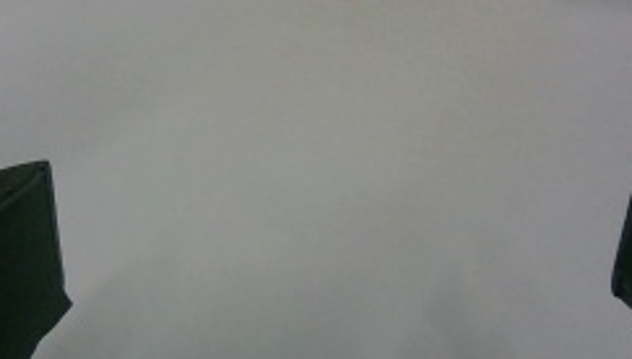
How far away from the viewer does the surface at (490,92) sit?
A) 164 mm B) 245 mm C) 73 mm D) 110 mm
B
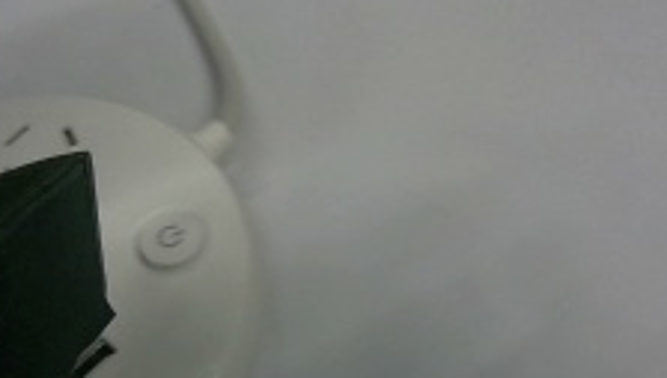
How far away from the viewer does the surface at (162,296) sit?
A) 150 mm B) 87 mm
A
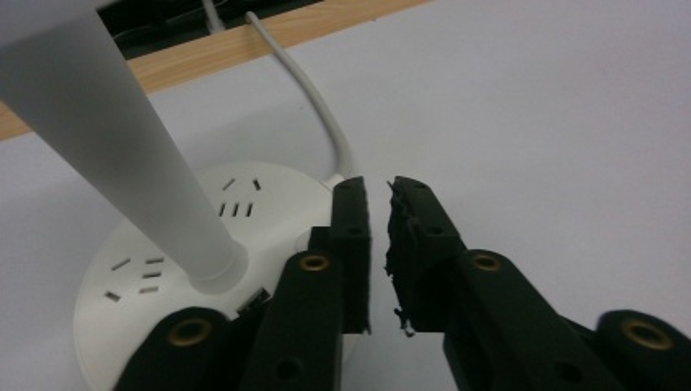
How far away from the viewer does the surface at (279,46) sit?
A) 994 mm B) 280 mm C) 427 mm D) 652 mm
B
